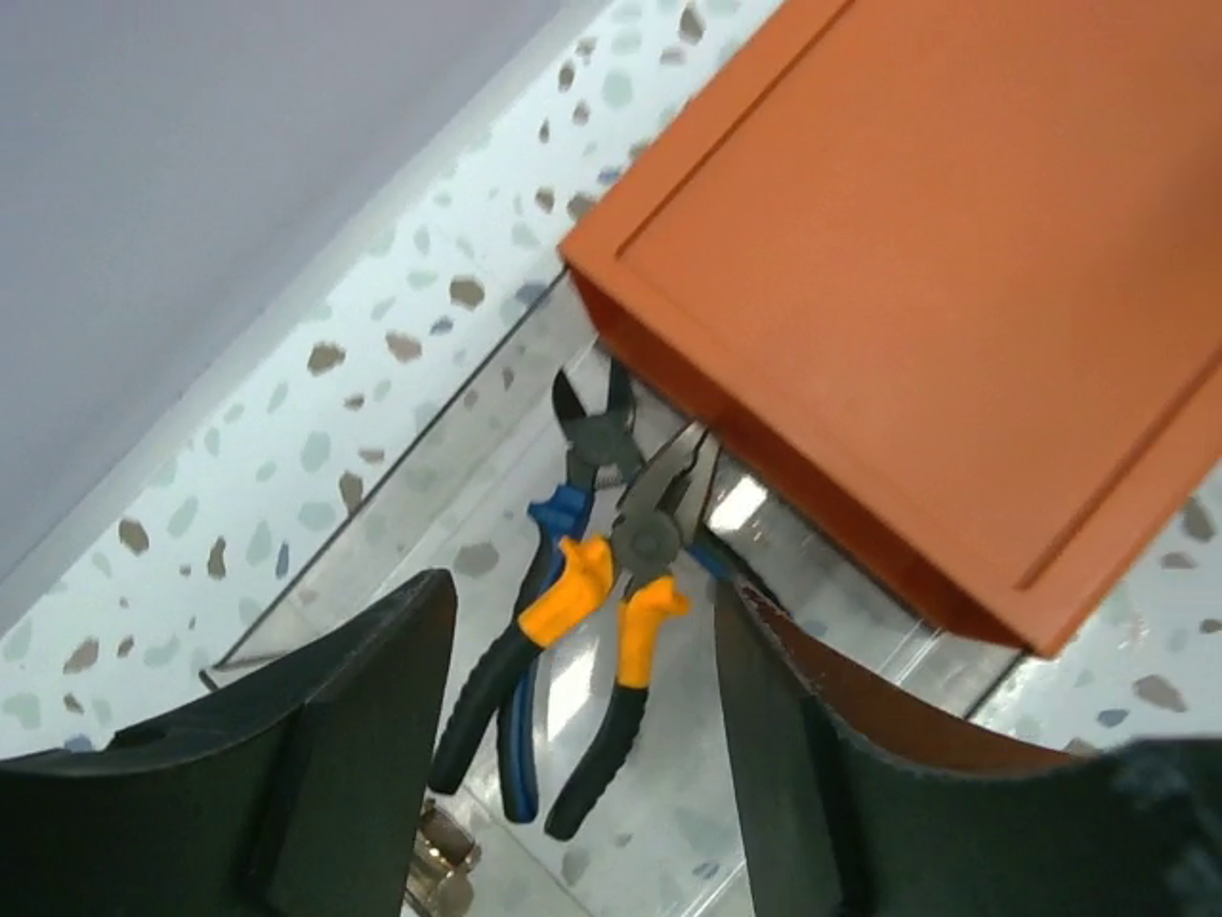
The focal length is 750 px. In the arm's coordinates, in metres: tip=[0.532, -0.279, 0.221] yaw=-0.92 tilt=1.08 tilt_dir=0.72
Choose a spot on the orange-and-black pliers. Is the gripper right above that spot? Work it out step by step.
Orange-and-black pliers: at (663, 505)
Where the gripper would land: (630, 607)
Gap right in the image ≈ 0.011 m
Gap up in the image ≈ 0.029 m
Image right, in the arm's axes = (cos(yaw), sin(yaw)) = (cos(-0.92), sin(-0.92)) = (0.606, -0.796)
Image up, in the arm's axes = (-sin(yaw), cos(yaw)) = (0.796, 0.606)
Move = gap right * image right + gap up * image up = 0.011 * (0.606, -0.796) + 0.029 * (0.796, 0.606) = (0.030, 0.009) m
New position = tip + move = (0.532, -0.279) + (0.030, 0.009) = (0.562, -0.270) m
Length of the move = sqrt(0.030^2 + 0.009^2) = 0.031 m
Lined up (within 0.02 m)? 0.031 >= 0.02, so no
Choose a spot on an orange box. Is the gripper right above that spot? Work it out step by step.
Orange box: at (913, 256)
Where the gripper would land: (630, 607)
Gap right in the image ≈ 0.081 m
Gap up in the image ≈ 0.087 m
Image right, in the arm's axes = (cos(yaw), sin(yaw)) = (cos(-0.92), sin(-0.92)) = (0.606, -0.796)
Image up, in the arm's axes = (-sin(yaw), cos(yaw)) = (0.796, 0.606)
Move = gap right * image right + gap up * image up = 0.081 * (0.606, -0.796) + 0.087 * (0.796, 0.606) = (0.118, -0.012) m
New position = tip + move = (0.532, -0.279) + (0.118, -0.012) = (0.650, -0.291) m
Length of the move = sqrt(0.118^2 + (-0.012)^2) = 0.119 m
Lined up (within 0.02 m)? 0.119 >= 0.02, so no
